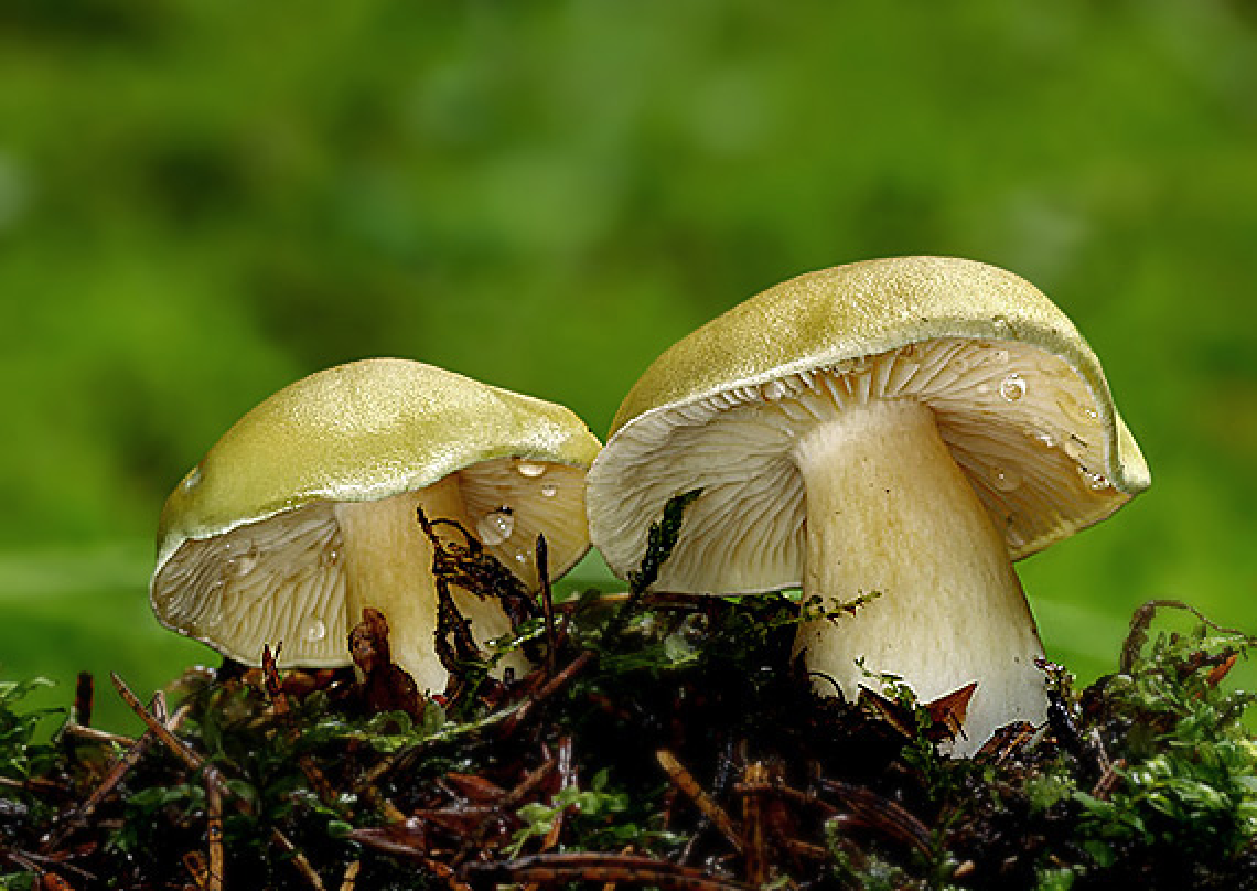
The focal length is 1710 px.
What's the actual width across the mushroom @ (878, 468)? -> The mushroom @ (878, 468): about 6.2 cm.
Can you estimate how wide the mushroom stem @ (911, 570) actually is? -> Approximately 2.5 cm.
